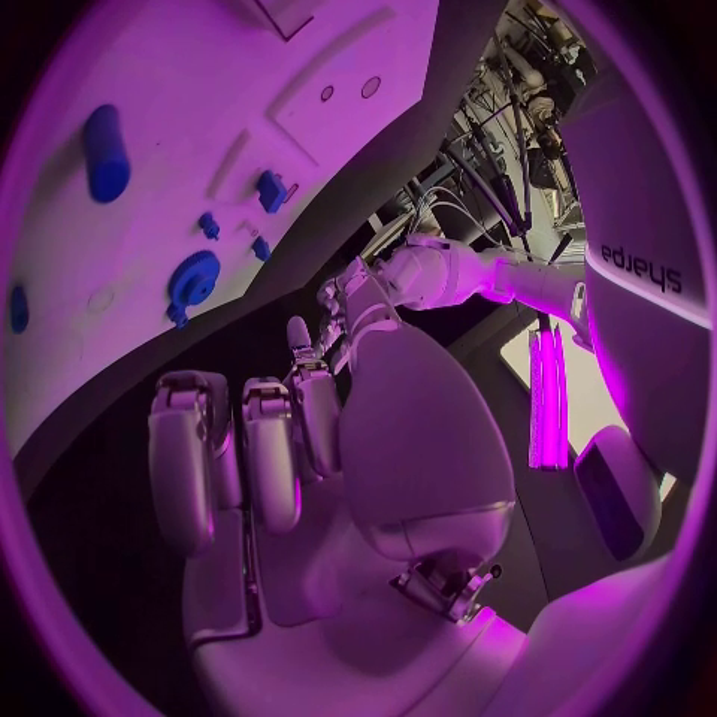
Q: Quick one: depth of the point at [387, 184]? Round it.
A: Approx. 43 centimeters.
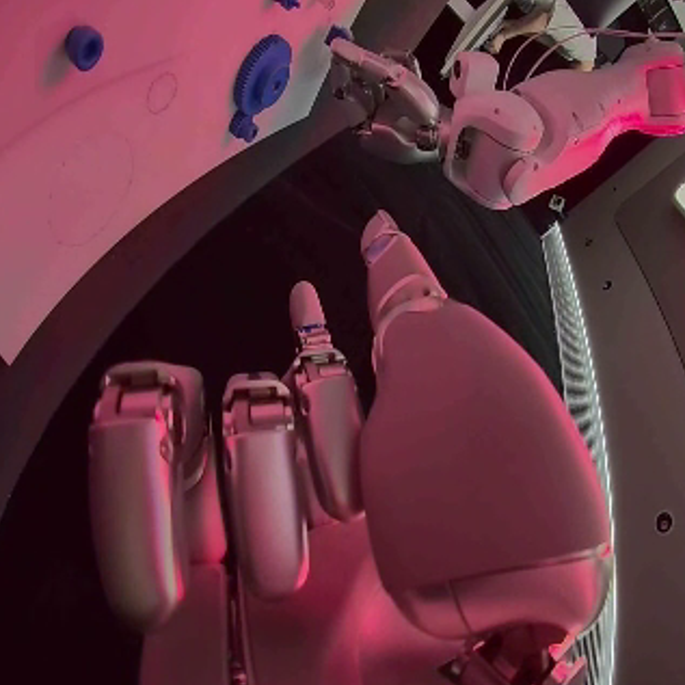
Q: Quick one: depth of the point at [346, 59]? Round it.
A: Approx. 23 centimeters.
